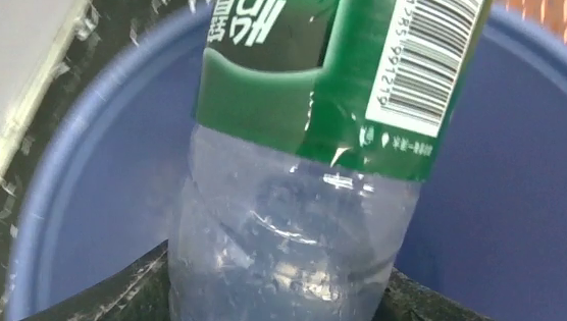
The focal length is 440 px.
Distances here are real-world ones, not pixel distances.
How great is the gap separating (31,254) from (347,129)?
0.399ft

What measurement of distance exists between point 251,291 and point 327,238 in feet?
0.069

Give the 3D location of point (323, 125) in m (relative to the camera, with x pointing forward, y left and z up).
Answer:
(0.089, -0.008, 0.007)

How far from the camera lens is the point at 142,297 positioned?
3.94 inches

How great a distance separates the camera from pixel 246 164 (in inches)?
3.83

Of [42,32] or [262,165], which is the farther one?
[42,32]

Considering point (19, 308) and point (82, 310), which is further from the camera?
point (19, 308)

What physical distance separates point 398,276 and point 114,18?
1.493ft

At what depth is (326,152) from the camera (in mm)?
90

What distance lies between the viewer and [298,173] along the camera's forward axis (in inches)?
3.71

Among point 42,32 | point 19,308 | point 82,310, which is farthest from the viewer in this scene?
point 42,32

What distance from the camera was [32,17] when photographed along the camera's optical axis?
44.6cm

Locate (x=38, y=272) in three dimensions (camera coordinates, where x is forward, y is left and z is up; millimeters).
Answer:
(151, 87, -40)

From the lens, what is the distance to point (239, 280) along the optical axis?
98 mm

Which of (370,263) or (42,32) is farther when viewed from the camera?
(42,32)

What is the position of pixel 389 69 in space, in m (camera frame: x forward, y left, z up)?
(0.087, -0.020, 0.017)

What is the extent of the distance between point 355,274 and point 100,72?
0.426 meters

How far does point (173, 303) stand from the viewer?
11.4 centimetres

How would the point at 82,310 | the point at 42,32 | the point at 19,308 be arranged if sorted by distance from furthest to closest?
the point at 42,32, the point at 19,308, the point at 82,310

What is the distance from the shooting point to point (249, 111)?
3.66 inches

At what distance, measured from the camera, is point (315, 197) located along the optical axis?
0.095 meters
